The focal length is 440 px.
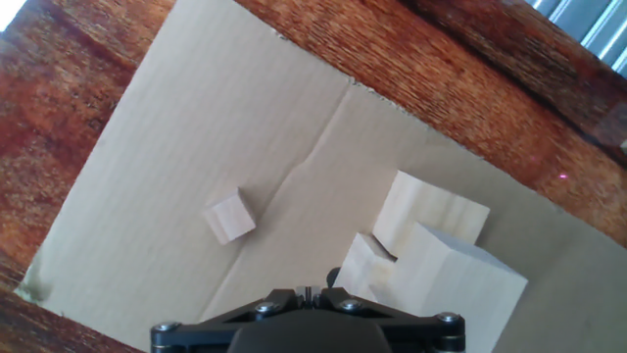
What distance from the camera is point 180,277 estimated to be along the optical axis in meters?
0.374

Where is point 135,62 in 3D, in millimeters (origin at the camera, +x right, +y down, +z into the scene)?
(-141, -86, 348)

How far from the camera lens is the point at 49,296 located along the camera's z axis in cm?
36.3

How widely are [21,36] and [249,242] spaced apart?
235 millimetres

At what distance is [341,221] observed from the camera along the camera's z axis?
1.266ft

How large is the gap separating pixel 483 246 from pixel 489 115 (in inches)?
4.71

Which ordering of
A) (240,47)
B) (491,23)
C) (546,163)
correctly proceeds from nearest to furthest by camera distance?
1. (240,47)
2. (491,23)
3. (546,163)

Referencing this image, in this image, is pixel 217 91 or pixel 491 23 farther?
pixel 491 23

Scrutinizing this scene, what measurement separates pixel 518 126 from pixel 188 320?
0.339 meters

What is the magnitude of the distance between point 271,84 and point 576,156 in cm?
29.0

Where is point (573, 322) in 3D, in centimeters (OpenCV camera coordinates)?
(25.3, 14.7, 43.7)

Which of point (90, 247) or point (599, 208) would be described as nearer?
point (90, 247)

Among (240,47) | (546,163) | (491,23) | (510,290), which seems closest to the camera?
(510,290)

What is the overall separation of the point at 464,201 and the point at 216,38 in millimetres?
229

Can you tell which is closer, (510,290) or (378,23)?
(510,290)

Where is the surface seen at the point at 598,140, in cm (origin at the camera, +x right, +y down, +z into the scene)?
(26.3, -3.0, 41.6)

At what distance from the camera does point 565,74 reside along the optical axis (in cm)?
40.1

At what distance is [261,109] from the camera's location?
1.185 feet

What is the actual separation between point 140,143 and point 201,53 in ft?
0.282

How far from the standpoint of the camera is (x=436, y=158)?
1.282 ft

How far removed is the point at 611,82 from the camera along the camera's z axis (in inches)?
16.10

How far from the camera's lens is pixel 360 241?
0.377 m

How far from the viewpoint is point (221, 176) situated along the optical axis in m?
0.365
